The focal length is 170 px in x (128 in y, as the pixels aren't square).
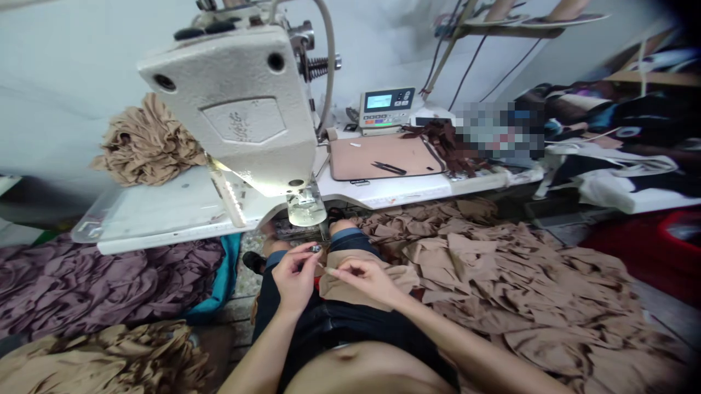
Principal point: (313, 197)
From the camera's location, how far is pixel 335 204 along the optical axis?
4.041ft

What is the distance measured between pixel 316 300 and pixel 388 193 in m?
0.434

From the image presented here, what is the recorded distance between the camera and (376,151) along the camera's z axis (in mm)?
536

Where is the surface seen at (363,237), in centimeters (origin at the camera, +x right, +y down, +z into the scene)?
(15.3, 16.6, 53.3)

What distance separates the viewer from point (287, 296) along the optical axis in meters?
0.300

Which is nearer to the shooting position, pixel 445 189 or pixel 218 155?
pixel 218 155

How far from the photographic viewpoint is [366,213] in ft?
4.188

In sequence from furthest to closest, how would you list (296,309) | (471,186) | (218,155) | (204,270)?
(204,270) → (471,186) → (296,309) → (218,155)

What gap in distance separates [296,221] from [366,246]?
0.341m

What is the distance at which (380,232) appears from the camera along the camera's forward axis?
0.928 metres

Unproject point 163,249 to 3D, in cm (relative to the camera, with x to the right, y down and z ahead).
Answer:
(-83.4, 38.5, 95.6)

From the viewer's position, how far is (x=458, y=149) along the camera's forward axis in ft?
1.685

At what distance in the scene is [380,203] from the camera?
0.456m

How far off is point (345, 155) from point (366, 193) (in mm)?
184

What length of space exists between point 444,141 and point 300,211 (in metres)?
0.522

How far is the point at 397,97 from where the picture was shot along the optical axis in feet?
1.711

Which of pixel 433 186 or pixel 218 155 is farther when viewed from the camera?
pixel 433 186

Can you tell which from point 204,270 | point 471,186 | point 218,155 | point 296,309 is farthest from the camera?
point 204,270

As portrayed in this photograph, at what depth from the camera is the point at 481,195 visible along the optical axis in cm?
115.0

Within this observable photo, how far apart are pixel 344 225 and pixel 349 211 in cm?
60.1

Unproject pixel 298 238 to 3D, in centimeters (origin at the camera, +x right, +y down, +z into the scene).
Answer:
(-10.6, 37.3, 116.8)

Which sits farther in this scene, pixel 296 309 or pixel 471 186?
pixel 471 186

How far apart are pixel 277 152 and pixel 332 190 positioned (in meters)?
0.345
